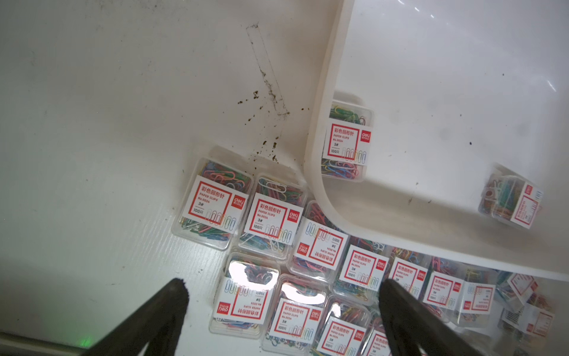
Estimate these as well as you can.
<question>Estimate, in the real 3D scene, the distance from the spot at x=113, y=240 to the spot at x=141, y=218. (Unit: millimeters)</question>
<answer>29 millimetres</answer>
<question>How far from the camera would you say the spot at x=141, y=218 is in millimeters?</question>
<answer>182 millimetres</answer>
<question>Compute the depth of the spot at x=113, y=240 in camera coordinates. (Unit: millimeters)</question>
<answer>179 millimetres</answer>
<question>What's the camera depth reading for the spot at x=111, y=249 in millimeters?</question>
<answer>179 millimetres</answer>
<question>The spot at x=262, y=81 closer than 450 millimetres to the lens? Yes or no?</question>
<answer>Yes</answer>
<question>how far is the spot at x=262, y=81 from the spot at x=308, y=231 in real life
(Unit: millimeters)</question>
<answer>144 millimetres</answer>
